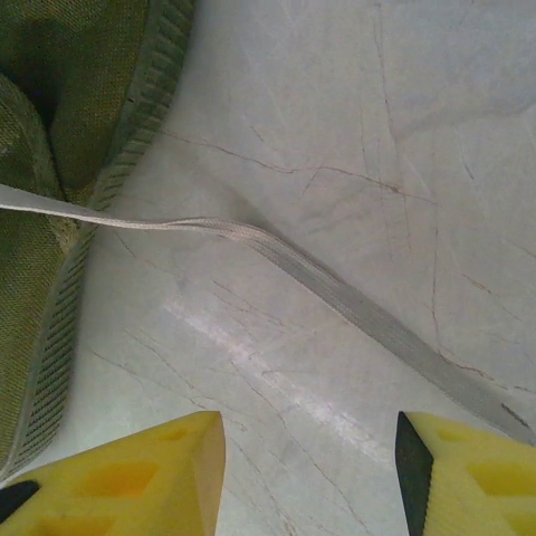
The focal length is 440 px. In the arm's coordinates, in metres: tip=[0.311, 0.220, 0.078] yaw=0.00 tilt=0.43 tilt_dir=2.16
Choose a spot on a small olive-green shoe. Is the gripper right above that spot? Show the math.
Small olive-green shoe: at (65, 83)
Spot straight below the gripper: (356, 347)
Offset right in the image ≈ -0.080 m
Offset up in the image ≈ 0.087 m
Image right, in the arm's axes = (cos(yaw), sin(yaw)) = (cos(0.00), sin(0.00)) = (1.000, 0.000)
Image up, in the arm's axes = (-sin(yaw), cos(yaw)) = (0.000, 1.000)
Move = offset right × image right + offset up × image up = -0.080 × (1.000, 0.000) + 0.087 × (0.000, 1.000) = (-0.080, 0.087) m
New position = tip + move = (0.311, 0.220) + (-0.080, 0.087) = (0.231, 0.307) m
Distance to move = √((-0.080)² + 0.087²) = 0.118 m
Lined up (within 0.02 m)? 0.118 ≥ 0.02, so no
